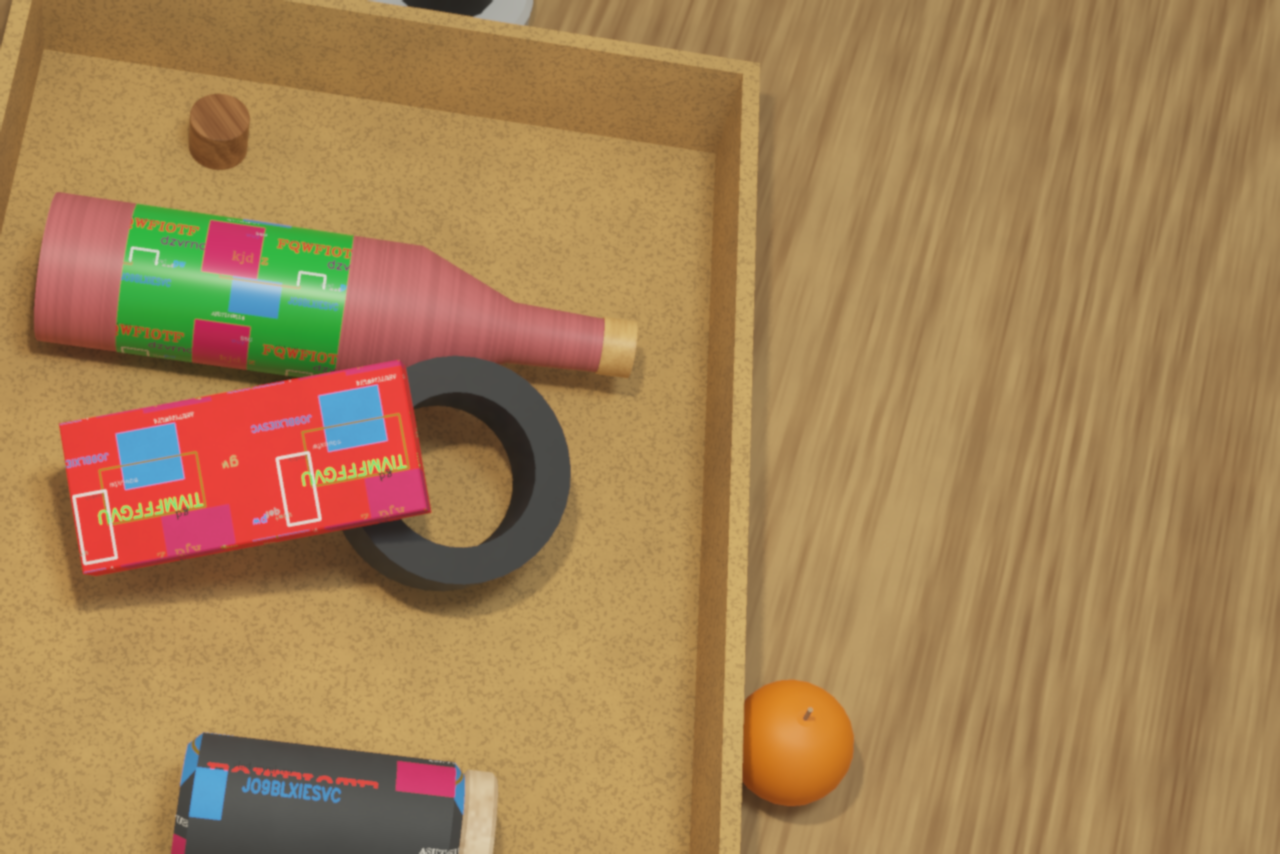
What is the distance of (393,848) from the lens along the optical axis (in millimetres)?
1070

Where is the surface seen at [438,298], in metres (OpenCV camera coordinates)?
(-0.102, -0.065, 1.217)

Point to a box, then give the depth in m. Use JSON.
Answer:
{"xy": [244, 468], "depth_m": 1.129}

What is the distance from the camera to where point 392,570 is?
1179 mm

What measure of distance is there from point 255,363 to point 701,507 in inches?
9.55

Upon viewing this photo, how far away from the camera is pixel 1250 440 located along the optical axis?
53.51 inches

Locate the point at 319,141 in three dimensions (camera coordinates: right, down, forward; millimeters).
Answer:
(-178, -159, 1343)

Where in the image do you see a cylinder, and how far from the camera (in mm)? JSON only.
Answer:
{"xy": [218, 131], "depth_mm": 1300}

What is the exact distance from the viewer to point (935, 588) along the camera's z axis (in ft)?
4.166

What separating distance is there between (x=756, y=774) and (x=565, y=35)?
426 mm

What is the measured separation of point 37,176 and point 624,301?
323 millimetres

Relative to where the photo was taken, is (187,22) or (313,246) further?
(187,22)

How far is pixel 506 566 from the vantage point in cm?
117.3

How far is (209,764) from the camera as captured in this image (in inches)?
42.09

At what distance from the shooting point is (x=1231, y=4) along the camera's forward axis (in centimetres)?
153.7

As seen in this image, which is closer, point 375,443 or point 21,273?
point 375,443

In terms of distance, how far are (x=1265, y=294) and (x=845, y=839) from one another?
450 millimetres

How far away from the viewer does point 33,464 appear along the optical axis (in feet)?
3.956
